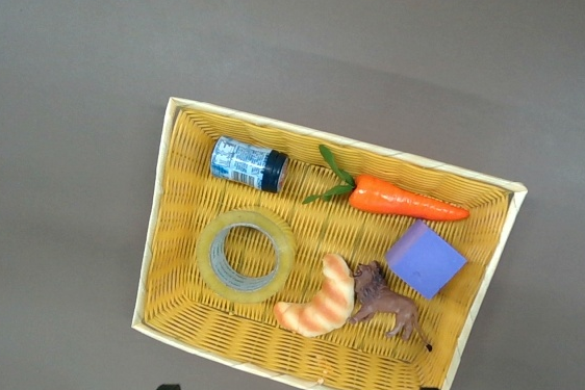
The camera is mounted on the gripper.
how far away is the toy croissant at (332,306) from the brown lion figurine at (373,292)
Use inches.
roughly 2.0 inches
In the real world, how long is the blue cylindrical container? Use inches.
roughly 3.2 inches
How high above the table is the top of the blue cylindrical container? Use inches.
roughly 2.2 inches
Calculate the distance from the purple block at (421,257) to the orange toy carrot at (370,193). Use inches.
roughly 3.6 inches
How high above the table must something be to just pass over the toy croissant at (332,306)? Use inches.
roughly 1.5 inches
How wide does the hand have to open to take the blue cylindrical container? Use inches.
roughly 1.7 inches
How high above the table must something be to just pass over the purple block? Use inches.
roughly 2.5 inches
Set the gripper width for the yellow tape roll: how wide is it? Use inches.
roughly 4.4 inches
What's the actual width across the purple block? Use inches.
roughly 2.9 inches
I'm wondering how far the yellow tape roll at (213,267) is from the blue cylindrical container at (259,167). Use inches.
roughly 5.1 inches
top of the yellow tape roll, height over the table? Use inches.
roughly 2.1 inches
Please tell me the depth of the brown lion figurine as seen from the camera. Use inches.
roughly 19.0 inches
